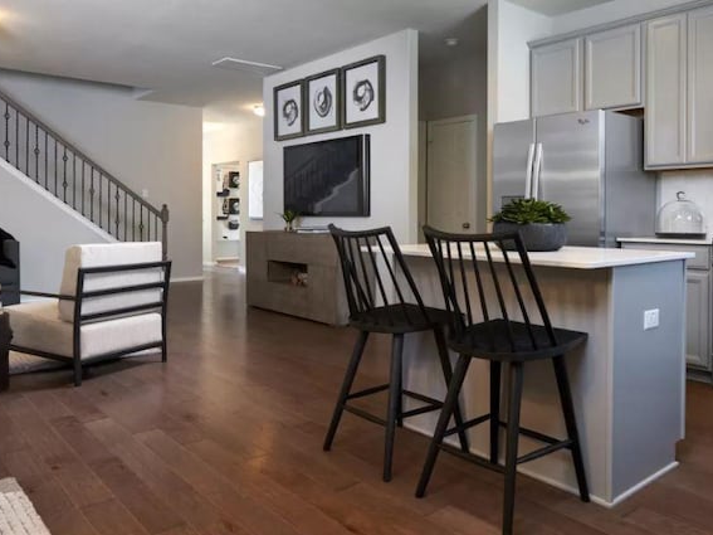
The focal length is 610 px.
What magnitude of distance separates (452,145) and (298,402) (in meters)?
4.29

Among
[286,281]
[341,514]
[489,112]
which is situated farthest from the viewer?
[286,281]

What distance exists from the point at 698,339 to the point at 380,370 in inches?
80.6

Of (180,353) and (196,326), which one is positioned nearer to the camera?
(180,353)

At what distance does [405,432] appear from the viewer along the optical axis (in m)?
2.91

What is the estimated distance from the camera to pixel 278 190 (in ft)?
24.1

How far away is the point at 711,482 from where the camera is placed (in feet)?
7.74

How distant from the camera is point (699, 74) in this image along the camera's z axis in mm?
3970

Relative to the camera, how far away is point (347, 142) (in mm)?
6158

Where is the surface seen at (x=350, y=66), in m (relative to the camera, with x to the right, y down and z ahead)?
(-0.06, -2.05, 6.19)

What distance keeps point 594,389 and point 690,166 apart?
8.48ft

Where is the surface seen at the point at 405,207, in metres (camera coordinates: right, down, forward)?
(0.45, -0.56, 5.61)

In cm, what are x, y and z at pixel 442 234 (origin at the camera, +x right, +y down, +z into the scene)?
(29, -11, 206)

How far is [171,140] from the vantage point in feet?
31.3

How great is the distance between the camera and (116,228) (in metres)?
8.85

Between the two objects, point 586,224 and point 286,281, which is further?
point 286,281

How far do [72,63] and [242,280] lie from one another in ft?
13.0

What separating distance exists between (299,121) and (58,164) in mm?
3811

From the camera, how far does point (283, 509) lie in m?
2.14

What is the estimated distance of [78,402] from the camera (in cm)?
337

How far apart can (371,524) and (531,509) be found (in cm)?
58

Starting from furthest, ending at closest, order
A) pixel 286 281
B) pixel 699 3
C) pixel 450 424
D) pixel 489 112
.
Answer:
pixel 286 281 > pixel 489 112 > pixel 699 3 > pixel 450 424

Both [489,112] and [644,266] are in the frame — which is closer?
[644,266]
